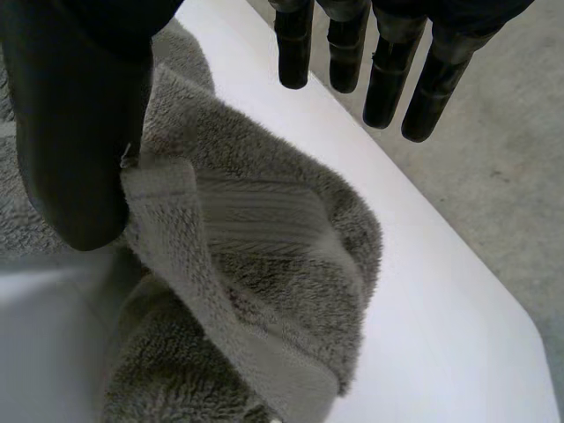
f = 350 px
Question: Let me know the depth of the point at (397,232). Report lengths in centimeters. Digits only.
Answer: 43.4

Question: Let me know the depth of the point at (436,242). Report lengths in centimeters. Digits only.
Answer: 49.8

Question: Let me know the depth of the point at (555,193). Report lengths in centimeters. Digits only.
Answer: 51.3

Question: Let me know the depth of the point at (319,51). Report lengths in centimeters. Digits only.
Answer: 62.1

